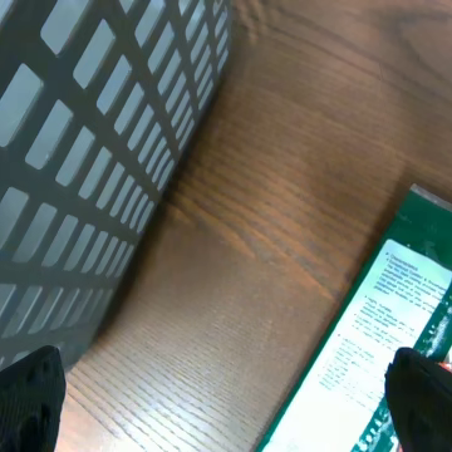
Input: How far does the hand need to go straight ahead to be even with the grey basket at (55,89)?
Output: About 92mm, forward only.
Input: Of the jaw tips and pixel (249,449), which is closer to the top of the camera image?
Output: The jaw tips are closer to the top edge than pixel (249,449).
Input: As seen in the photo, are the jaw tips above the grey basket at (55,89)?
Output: No.
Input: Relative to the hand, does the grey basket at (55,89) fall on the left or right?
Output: My answer: left.
